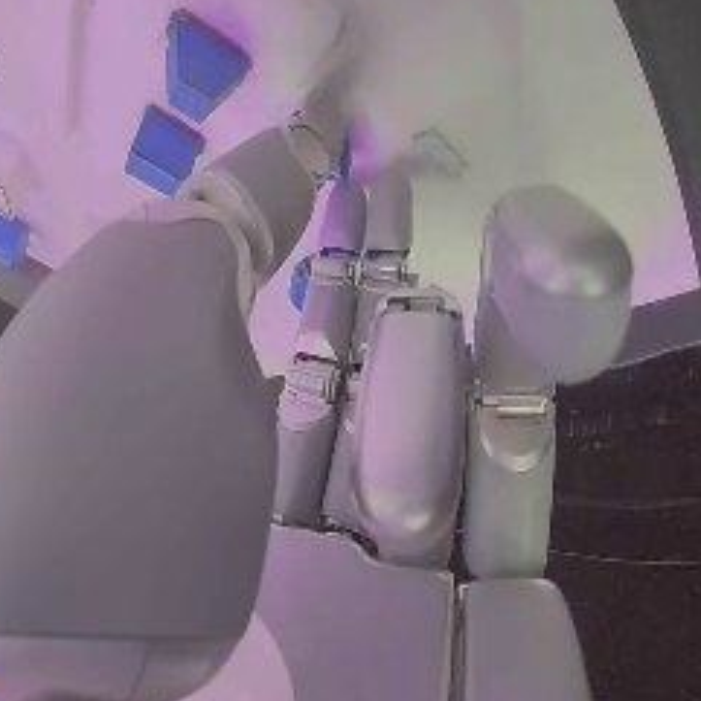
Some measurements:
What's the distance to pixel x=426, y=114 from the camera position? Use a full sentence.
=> From the look of it, pixel x=426, y=114 is 10.8 centimeters from the camera.
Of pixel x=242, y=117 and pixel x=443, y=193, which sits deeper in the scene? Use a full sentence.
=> From the camera's viewpoint, the farther of pixel x=242, y=117 and pixel x=443, y=193 is pixel x=443, y=193.
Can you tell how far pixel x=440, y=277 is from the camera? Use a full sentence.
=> In this image, the depth of pixel x=440, y=277 is roughly 17.7 centimeters.
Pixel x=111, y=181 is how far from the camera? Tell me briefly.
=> The photo places pixel x=111, y=181 at a depth of 15.5 centimeters.
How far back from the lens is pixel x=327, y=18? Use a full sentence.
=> The estimated depth of pixel x=327, y=18 from the camera is 8.1 centimeters.
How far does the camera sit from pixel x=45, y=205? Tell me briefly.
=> The z-distance from the camera to pixel x=45, y=205 is 18.9 centimeters.
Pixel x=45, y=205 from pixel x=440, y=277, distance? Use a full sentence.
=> The direct distance between pixel x=45, y=205 and pixel x=440, y=277 works out to 23.6 centimeters.
